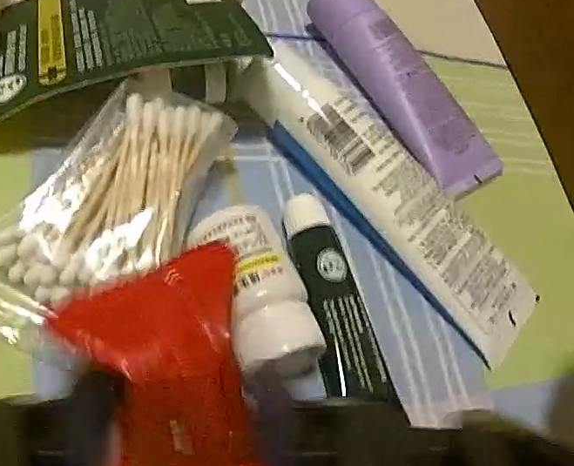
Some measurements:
point (x=313, y=255) depth	0.203 m
distance point (x=465, y=74) to point (x=433, y=372)	0.172 m
point (x=313, y=35) camera depth	0.294 m
depth to point (x=541, y=462)	0.084 m
real distance point (x=498, y=387) to point (x=313, y=35)	0.177 m
range point (x=220, y=246) to point (x=313, y=255)	0.042 m
point (x=433, y=372)-point (x=220, y=246) closer to camera	point (x=220, y=246)
point (x=498, y=387) distance from viewpoint	0.213 m
